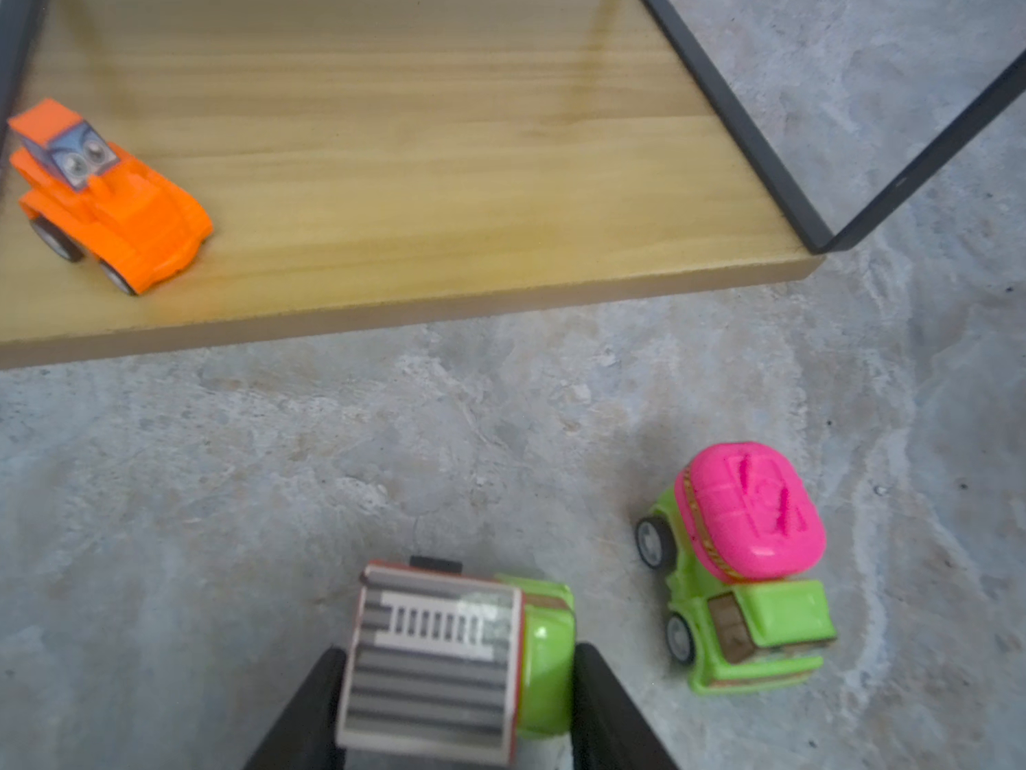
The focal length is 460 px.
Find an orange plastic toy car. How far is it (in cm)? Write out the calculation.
Pixel: (99, 205)
Opposite edges: (56, 252), (128, 152)
Span in pixels = √((128 − 56)² + (252 − 152)²) = 123 px
Physical span ≈ 3.3 cm
Depth = focal length × physical span / span in pixels = 460 × 3.3 / 123 = 12.3 cm
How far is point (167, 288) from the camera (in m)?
0.14
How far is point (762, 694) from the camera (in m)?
0.12
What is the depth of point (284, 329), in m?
0.14
